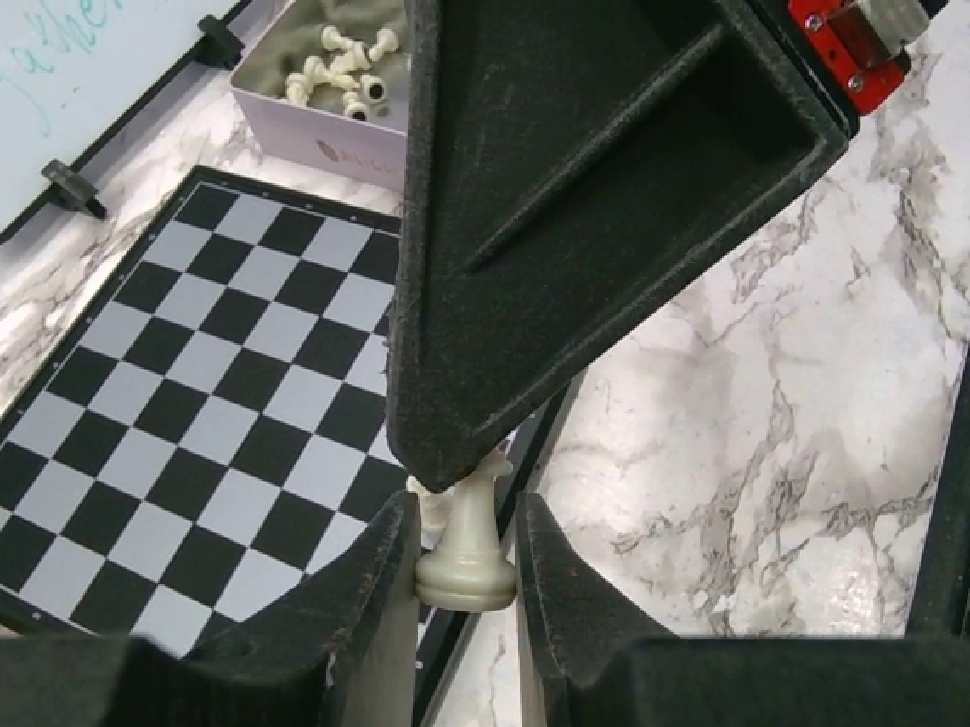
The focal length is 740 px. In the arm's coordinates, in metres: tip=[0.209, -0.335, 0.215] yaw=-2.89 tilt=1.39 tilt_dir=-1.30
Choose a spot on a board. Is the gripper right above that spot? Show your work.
Board: pixel (184, 471)
Spot straight below the gripper: (468, 509)
Gap right in the picture ≈ -0.175 m
Gap up in the picture ≈ 0.103 m
Picture right, in the arm's axes = (cos(yaw), sin(yaw)) = (cos(-2.89), sin(-2.89)) = (-0.969, -0.249)
Picture up, in the arm's axes = (-sin(yaw), cos(yaw)) = (0.249, -0.969)
Move = gap right · picture right + gap up · picture up = -0.175 · (-0.969, -0.249) + 0.103 · (0.249, -0.969) = (0.195, -0.056) m
New position = tip + move = (0.209, -0.335) + (0.195, -0.056) = (0.404, -0.391) m
Length of the move = √(0.195² + (-0.056)²) = 0.203 m
Lined up (within 0.02 m)? 0.203 ≥ 0.02, so no
